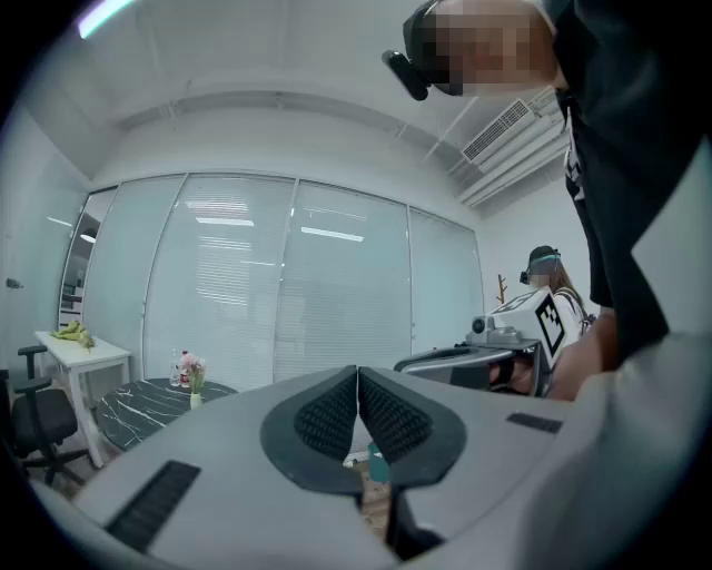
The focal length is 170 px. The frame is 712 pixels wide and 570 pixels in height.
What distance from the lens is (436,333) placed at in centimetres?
145.6

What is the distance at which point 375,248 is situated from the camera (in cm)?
141.5

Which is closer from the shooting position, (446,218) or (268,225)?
(268,225)

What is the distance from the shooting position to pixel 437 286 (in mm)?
1552

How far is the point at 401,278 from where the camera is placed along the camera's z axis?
143.4 centimetres

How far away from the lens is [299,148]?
1.373m

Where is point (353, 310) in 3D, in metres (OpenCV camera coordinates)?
(-0.025, 0.191, 1.263)

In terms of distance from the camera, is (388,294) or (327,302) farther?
(388,294)

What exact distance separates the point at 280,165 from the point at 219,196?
0.616m

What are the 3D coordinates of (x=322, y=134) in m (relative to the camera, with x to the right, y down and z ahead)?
(-0.386, -1.694, 1.486)

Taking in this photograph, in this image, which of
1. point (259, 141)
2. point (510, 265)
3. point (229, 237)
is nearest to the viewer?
point (229, 237)

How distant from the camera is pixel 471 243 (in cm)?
186.4

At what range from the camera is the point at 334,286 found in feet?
4.113

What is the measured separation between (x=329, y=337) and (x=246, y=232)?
1.036 metres

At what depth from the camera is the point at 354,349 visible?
3.968ft

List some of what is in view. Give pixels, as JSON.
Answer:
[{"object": "pale vase", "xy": [195, 400]}, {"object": "flowers", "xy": [190, 369]}]

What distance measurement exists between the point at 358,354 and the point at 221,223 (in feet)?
4.922

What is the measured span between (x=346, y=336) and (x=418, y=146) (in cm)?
262.7
